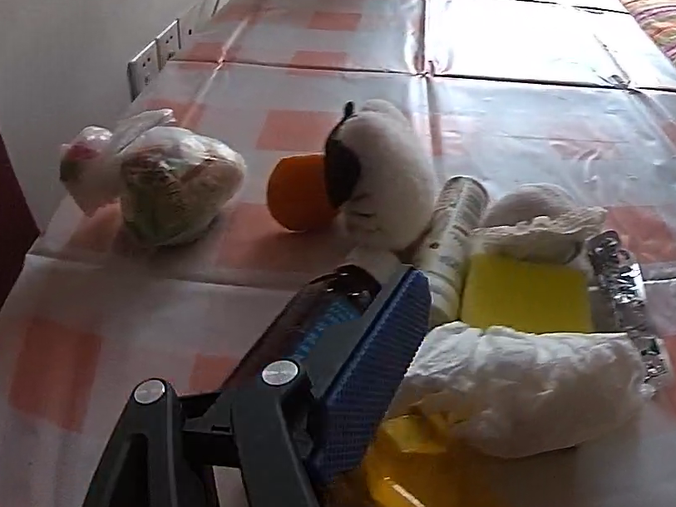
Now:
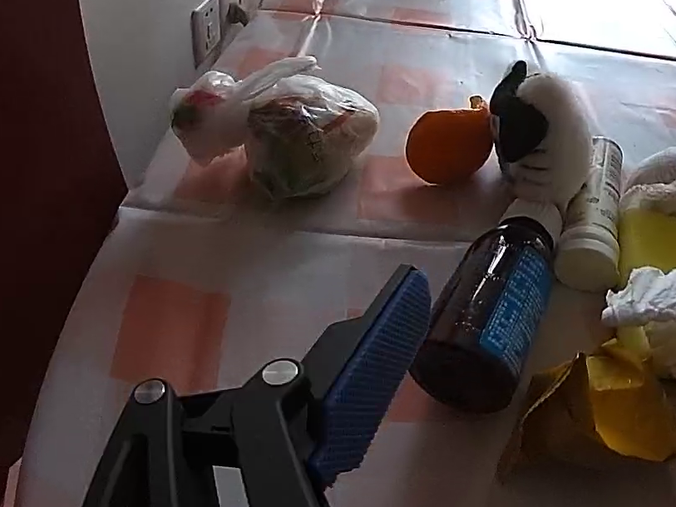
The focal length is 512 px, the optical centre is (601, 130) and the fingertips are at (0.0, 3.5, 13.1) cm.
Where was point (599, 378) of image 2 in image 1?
[407, 439]
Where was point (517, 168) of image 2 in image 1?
[347, 214]
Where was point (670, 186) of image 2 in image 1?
[513, 228]
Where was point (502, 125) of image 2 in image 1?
[326, 171]
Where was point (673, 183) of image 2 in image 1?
[518, 224]
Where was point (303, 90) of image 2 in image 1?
[164, 141]
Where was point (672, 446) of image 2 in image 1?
out of view
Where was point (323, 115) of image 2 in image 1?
[181, 166]
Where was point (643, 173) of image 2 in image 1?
[492, 214]
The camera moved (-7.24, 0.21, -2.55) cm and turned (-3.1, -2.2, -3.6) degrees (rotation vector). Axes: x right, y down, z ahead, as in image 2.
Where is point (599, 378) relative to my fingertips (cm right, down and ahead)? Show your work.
Same point in image 1: (407, 439)
Lens distortion: too large to triangulate
Estimated depth ≈ 16.8 cm
Right of the camera ≈ -0.1 cm
Down from the camera ≈ 8.9 cm
From the fingertips = (right, down, depth) - fingertips = (-0.1, 8.9, 16.8) - (0.0, 3.5, 13.1) = (-0.1, 5.4, 3.7) cm
Between the fingers? no
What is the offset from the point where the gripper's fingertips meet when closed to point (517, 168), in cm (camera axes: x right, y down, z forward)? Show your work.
Same point in image 1: (347, 214)
Lens distortion: too large to triangulate
Estimated depth ≈ 25.2 cm
Right of the camera = (x - centre x) × depth / focal length = (517 - 601) × 25.2 / 512 = -4.1 cm
Down from the camera = (y - centre y) × depth / focal length = (168 - 130) × 25.2 / 512 = 1.9 cm
From the fingertips = (right, down, depth) - fingertips = (-4.1, 1.9, 25.2) - (0.0, 3.5, 13.1) = (-4.1, -1.6, 12.1) cm
Between the fingers? no
